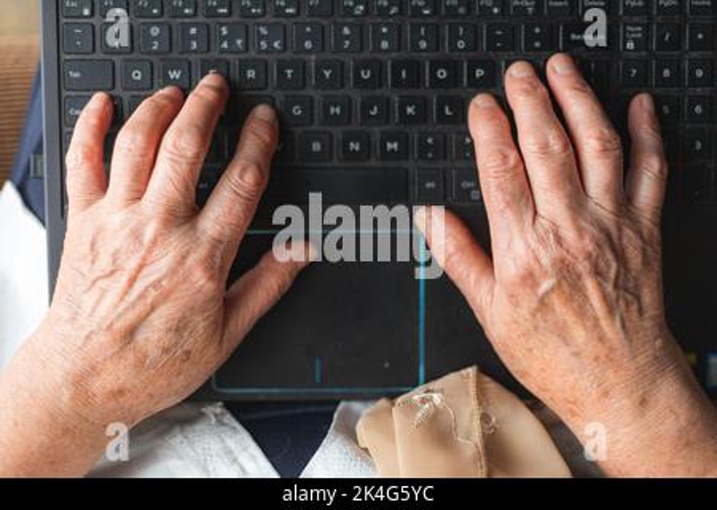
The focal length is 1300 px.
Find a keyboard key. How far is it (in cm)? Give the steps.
Location: (340, 185)
Endpoints: (266, 190), (407, 185)
Size in pixels = √((407 − 266)² + (190 − 185)²) = 141 px
Real size ≈ 6.9 cm
Depth = focal length × real size ÷ size in pixels = 1300 × 6.9 ÷ 141 = 63.6 cm
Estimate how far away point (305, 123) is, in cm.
63.8
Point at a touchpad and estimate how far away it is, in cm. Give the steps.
Location: (333, 333)
Endpoints: (214, 378), (418, 308)
Size in pixels = √((418 − 214)² + (378 − 308)²) = 216 px
Real size ≈ 10.9 cm
Depth = focal length × real size ÷ size in pixels = 1300 × 10.9 ÷ 216 = 65.6 cm
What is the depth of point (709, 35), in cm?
64.0
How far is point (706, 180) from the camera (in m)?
0.64
